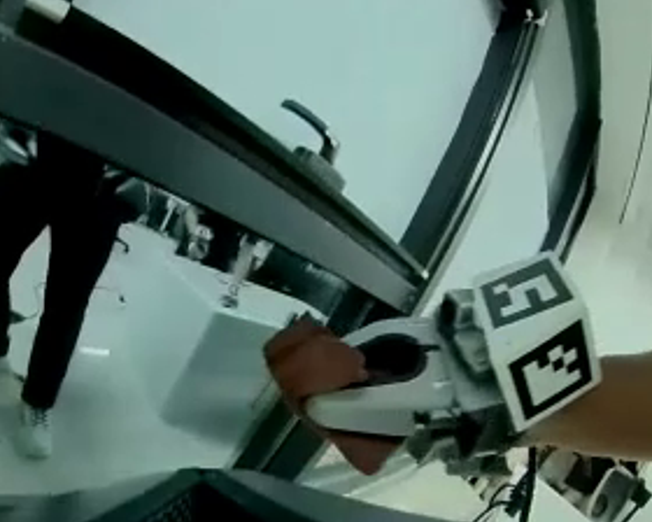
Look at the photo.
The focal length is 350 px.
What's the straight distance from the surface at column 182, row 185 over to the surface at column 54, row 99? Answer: The surface at column 182, row 185 and the surface at column 54, row 99 are 15.5 cm apart.
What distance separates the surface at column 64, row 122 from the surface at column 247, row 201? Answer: Straight-line distance, the surface at column 64, row 122 to the surface at column 247, row 201: 22.8 cm.
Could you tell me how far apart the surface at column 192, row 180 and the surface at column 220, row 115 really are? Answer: The surface at column 192, row 180 and the surface at column 220, row 115 sit about 7.6 cm from each other.
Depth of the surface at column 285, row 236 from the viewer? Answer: The surface at column 285, row 236 appears at a camera distance of 49.3 cm.
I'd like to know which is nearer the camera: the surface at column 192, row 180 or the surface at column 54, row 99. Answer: Out of the surface at column 192, row 180 and the surface at column 54, row 99, closest to the camera is the surface at column 54, row 99.
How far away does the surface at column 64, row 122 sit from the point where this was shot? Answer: The surface at column 64, row 122 has a depth from the camera of 24.3 cm.
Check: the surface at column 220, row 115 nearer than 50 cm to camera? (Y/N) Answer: Y
